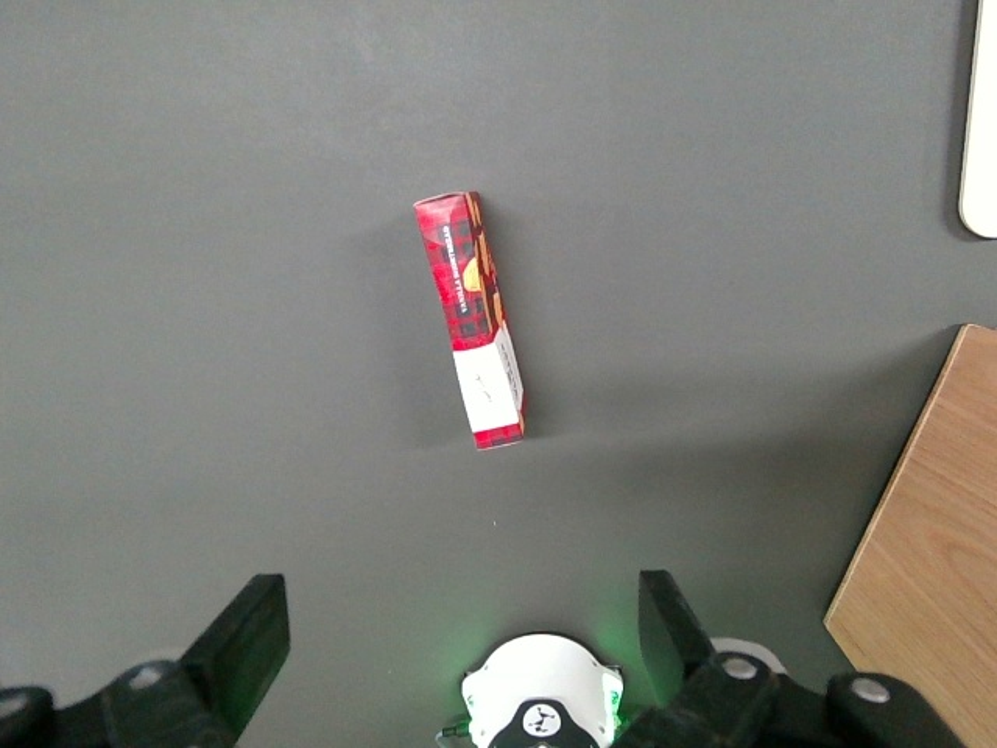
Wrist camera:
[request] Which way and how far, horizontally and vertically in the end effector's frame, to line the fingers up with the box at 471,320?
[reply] Left 0.5 inches, then up 1.9 inches.
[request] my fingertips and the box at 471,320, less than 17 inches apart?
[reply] Yes.
